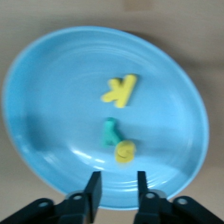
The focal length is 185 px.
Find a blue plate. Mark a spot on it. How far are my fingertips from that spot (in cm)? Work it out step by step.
Where the fingertips would meet: at (119, 181), depth ≈ 16.4 cm
Blue plate: at (34, 91), depth ≈ 17.8 cm
Forward = object depth − fingertip depth = 17.8 − 16.4 = 1.4 cm
Right of the fingertips ≈ -8.3 cm
Down from the fingertips ≈ -8.2 cm
Distance = √(forward² + right² + down²) = √(1.4² + (-8.3)² + (-8.2)²) = 11.8 cm
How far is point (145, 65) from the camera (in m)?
0.15
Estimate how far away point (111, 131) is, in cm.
18.6
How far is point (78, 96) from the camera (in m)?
0.18
